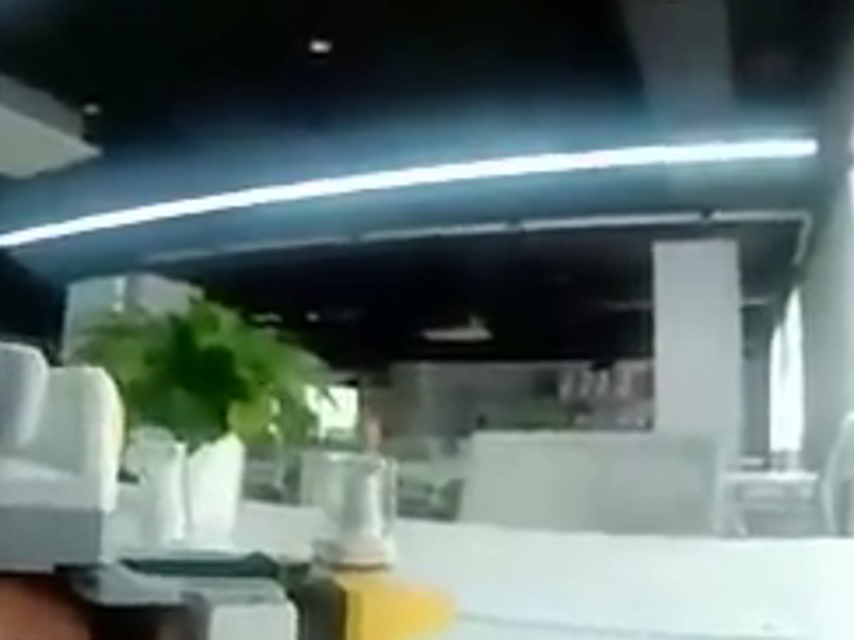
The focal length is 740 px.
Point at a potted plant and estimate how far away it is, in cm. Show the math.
Position in the image: (208, 379)
Endpoints: (157, 432), (321, 363)
Apparent size = √((321 - 157)² + (432 - 363)²) = 178 px
True size ≈ 25.0 cm
Depth = focal length × true size / apparent size = 740 × 25.0 / 178 = 103.9 cm
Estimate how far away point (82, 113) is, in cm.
380.4
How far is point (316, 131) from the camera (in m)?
3.976
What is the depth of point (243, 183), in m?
4.506
